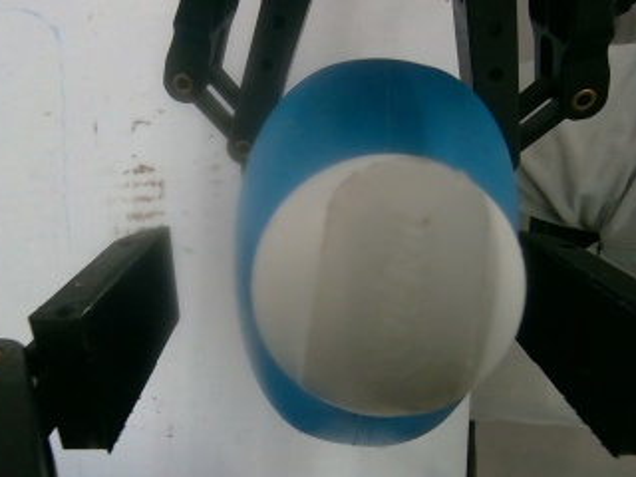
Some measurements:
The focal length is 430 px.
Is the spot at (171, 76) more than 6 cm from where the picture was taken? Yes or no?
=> yes
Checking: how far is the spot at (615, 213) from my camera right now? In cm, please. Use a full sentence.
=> The camera is separated from the spot at (615, 213) by 43.4 cm.
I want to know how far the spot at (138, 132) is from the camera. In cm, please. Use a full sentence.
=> The distance from the camera to the spot at (138, 132) comes out to 30.7 cm.
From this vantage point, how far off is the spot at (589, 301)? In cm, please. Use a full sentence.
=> The spot at (589, 301) has a depth from the camera of 9.8 cm.
